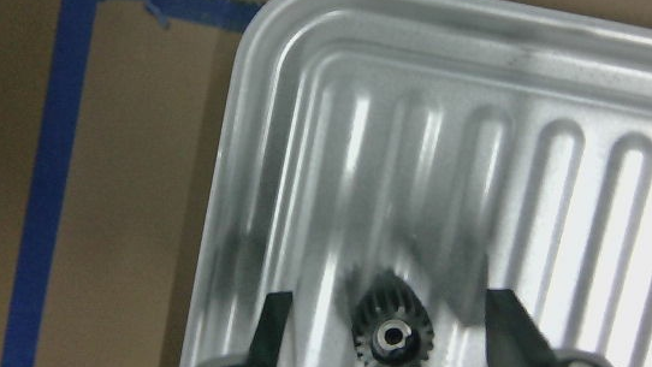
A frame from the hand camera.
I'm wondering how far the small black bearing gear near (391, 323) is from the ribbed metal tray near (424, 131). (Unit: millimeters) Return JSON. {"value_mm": 52}
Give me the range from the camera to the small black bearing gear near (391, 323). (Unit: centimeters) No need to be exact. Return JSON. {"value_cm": 15}
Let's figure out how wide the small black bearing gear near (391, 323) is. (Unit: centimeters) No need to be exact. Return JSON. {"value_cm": 2}
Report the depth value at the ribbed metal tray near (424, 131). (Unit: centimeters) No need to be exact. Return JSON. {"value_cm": 15}
